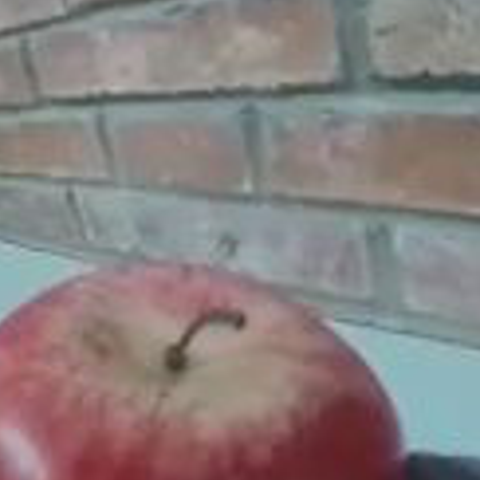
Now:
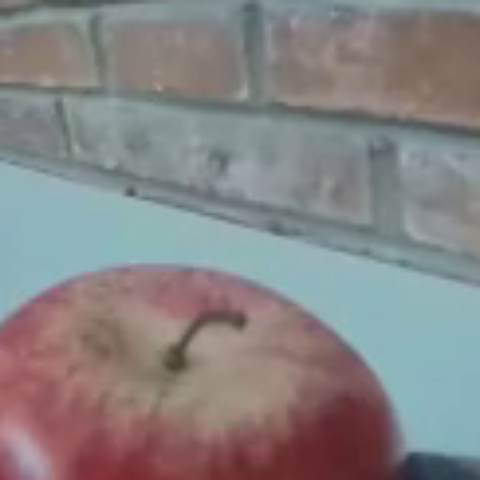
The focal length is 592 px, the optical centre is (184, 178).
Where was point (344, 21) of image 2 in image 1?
[335, 123]
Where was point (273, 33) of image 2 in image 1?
[271, 133]
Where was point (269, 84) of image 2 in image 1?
[270, 178]
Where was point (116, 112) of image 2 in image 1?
[126, 201]
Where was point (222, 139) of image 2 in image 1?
[230, 226]
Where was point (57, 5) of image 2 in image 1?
[62, 105]
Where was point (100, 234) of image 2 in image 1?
hidden
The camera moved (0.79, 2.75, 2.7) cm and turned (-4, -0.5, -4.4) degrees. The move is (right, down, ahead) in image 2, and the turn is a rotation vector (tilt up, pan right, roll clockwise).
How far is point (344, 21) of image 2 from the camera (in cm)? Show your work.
Match in image 1: (335, 123)
Lens distortion: too large to triangulate
Depth by eye ≈ 24.5 cm
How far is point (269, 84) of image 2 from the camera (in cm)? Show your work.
Match in image 1: (270, 178)
Lens distortion: small
With the camera's turn undone = (270, 178) rotated by (4, 0.5, 4.4) degrees = (277, 143)
Shift in y = 143 − 84 = 59 px
Pixels from centre = 143 − 178 = -35 px
Depth = (focal length × move down − pixels from centre × move ahead) ÷ shift = (592 × 2.75 − (-35) × 2.7) ÷ 59 = (1628 − (-94.5)) ÷ 59 = 1722.5 ÷ 59 = 29.2 cm
